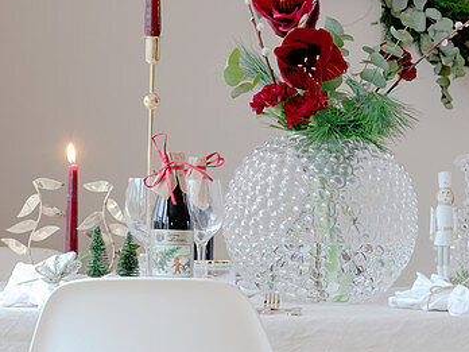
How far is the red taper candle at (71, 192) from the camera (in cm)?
212.1
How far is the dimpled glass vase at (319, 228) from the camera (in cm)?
196.5
